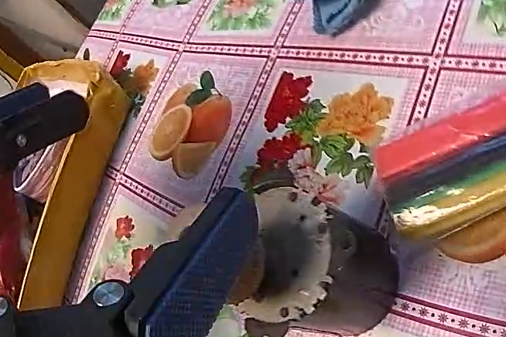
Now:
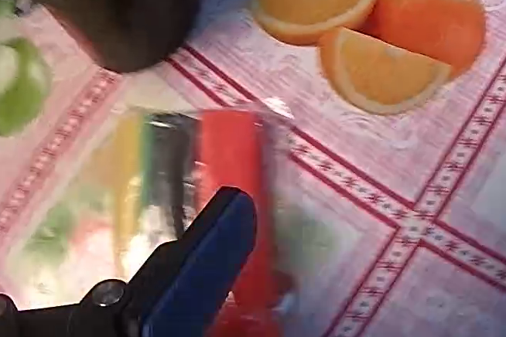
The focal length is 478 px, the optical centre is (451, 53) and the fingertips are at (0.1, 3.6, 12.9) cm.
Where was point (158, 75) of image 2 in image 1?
[388, 326]
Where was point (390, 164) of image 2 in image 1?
out of view
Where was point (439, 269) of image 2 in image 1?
out of view
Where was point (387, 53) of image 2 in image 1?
out of view
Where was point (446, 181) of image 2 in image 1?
out of view
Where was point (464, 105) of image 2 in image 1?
out of view
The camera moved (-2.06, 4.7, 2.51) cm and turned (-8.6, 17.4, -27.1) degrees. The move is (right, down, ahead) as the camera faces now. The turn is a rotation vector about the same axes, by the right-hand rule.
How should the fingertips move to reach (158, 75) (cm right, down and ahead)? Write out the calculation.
Match in image 1: (388, 326)
Lens distortion: too large to triangulate
Estimated depth ≈ 14.9 cm
Right of the camera ≈ -10.6 cm
Down from the camera ≈ 0.8 cm
Offset = (right, down, depth) - fingertips = (-10.6, 0.8, 14.9) - (0.1, 3.6, 12.9) = (-10.7, -2.8, 2.0) cm
Between the fingers? no
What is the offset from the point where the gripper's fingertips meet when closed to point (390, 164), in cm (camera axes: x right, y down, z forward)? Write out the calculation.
Match in image 1: out of view, so can't triangulate
Estimated depth ≈ 15.0 cm
Right of the camera = (x - centre x) × depth / focal length = (390 - 451) × 15.0 / 478 = -1.9 cm
Down from the camera = (y - centre y) × depth / focal length = (164 - 53) × 15.0 / 478 = 3.5 cm
Offset = (right, down, depth) - fingertips = (-1.9, 3.5, 15.0) - (0.1, 3.6, 12.9) = (-2.0, -0.1, 2.1) cm
Between the fingers? no
